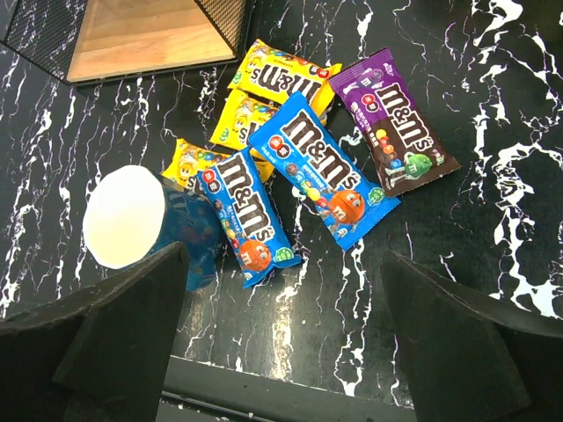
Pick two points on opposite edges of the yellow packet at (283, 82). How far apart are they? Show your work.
Actual size ≈ 5.0 cm
Opposite edges: (278, 102), (292, 55)
Size in the image = sqrt((292 - 278)^2 + (102 - 55)^2) = 49 px
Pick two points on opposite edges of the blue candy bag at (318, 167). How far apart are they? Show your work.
Actual size ≈ 13.3 cm
Opposite edges: (273, 117), (372, 226)
Size in the image = sqrt((372 - 273)^2 + (226 - 117)^2) = 147 px
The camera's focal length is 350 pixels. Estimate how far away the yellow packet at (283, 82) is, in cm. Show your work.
Distance = focal length * actual size / size in the image = 350 * 5.0 / 49 = 35.7 cm
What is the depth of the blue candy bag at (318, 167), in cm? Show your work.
Distance = focal length * actual size / size in the image = 350 * 13.3 / 147 = 31.7 cm
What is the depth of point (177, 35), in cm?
43.6
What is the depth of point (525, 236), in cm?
26.3
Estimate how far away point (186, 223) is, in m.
0.280
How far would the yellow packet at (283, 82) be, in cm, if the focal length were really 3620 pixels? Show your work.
Distance = focal length * actual size / size in the image = 3620 * 5.0 / 49 = 369.4 cm
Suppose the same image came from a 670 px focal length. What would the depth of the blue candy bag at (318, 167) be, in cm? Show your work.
Distance = focal length * actual size / size in the image = 670 * 13.3 / 147 = 60.6 cm
